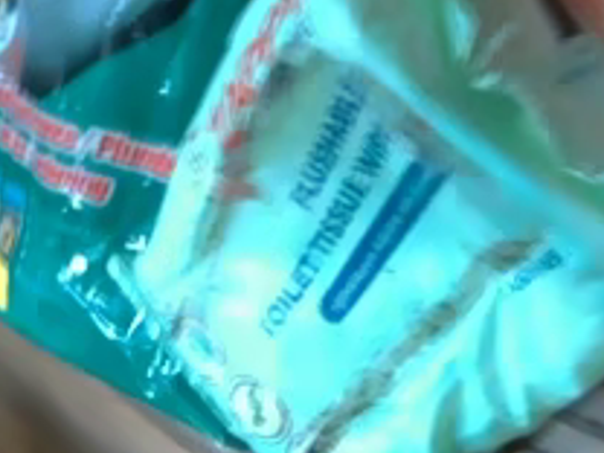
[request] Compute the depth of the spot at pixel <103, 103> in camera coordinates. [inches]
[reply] Roughly 8.3 inches
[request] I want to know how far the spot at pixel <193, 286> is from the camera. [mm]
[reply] Roughly 164 millimeters
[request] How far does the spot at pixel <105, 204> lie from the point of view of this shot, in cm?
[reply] Roughly 21.4 centimeters
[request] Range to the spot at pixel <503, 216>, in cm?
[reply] Roughly 11.3 centimeters
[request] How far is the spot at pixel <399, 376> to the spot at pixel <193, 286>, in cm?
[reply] Roughly 4.1 centimeters
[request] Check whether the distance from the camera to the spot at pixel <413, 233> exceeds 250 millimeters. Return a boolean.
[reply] False
